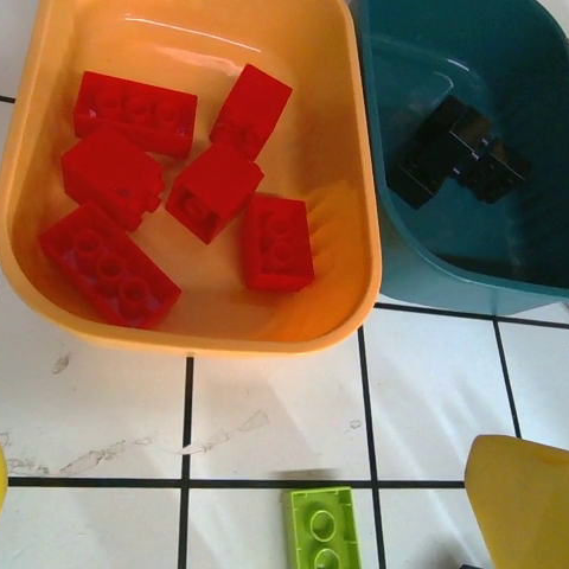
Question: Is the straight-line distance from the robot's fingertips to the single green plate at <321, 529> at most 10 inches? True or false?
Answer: true

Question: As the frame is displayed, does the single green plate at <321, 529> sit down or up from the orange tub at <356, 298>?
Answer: down

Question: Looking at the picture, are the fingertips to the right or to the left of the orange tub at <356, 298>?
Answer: left

